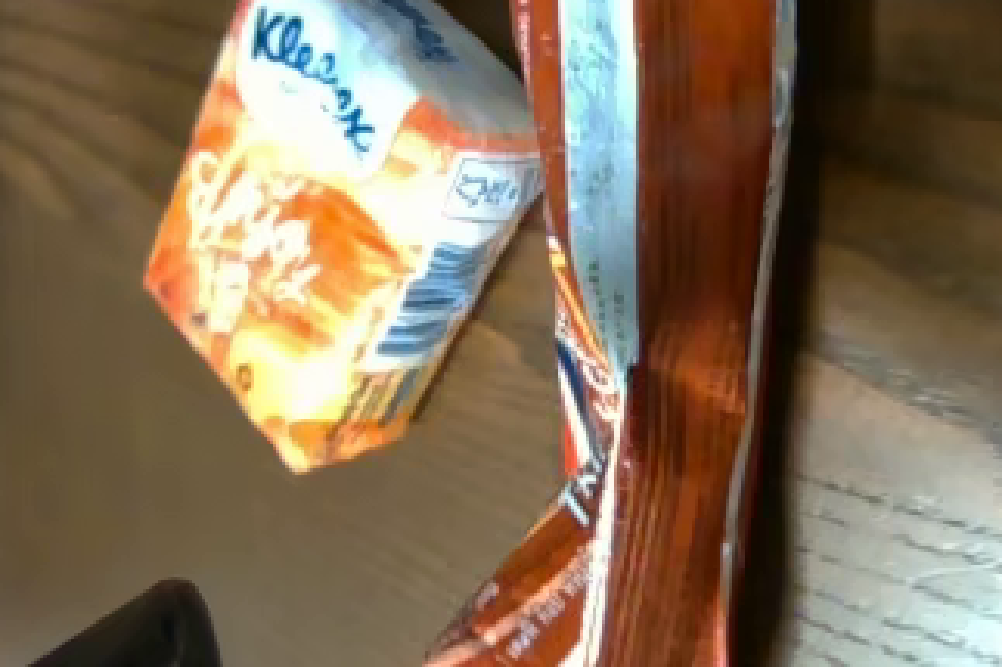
The width of the packet at (358, 184) is 5 cm.
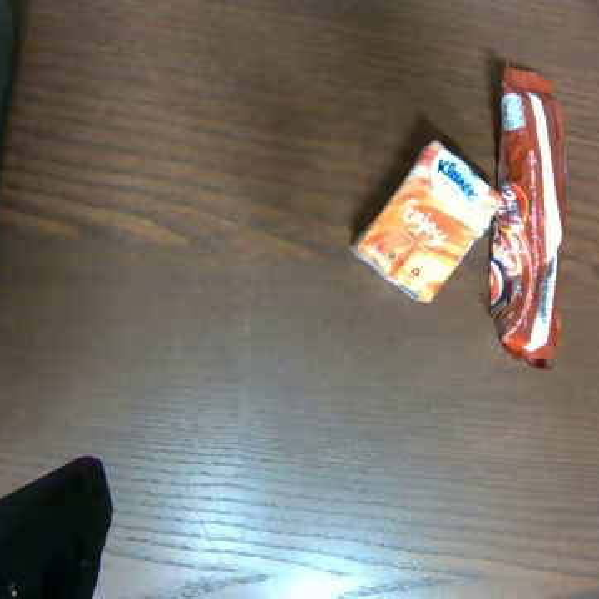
The width of the brown snack bar at (529, 218) is 4 cm.
